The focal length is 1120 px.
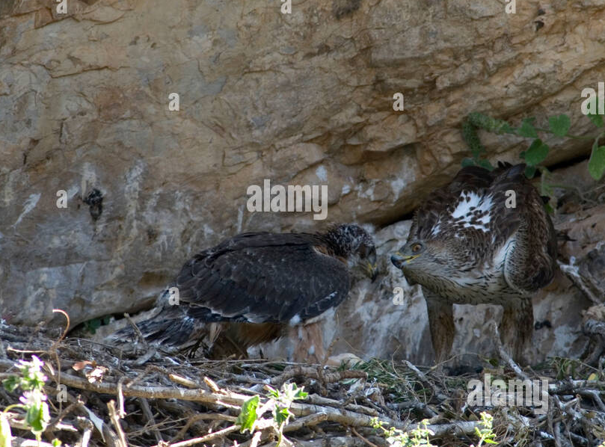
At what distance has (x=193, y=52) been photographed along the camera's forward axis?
7.12m

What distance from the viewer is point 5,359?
4871 mm

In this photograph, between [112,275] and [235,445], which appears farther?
[112,275]

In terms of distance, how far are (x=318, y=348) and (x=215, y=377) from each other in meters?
1.73

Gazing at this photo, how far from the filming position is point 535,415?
552 cm

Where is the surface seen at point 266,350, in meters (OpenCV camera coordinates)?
(-0.25, 0.88, 7.75)

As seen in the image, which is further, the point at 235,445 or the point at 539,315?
the point at 539,315

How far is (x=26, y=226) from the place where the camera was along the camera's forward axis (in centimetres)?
716

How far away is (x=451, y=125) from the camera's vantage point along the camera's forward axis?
301 inches

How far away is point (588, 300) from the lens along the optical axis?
7.36 meters

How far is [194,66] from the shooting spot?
7158mm

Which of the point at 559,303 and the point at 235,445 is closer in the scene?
the point at 235,445

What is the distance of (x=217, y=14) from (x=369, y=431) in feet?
10.4

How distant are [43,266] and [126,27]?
1.64m

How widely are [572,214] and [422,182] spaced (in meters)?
1.09

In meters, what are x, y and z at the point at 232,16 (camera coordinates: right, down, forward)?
(-0.44, -1.31, 7.08)

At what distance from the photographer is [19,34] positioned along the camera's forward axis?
6817mm

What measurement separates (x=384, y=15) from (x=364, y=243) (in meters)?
1.47

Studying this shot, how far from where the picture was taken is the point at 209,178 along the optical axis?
7.46 m

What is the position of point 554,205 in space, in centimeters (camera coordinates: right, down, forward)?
(179, -12, 796)

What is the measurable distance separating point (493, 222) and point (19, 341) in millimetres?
3198
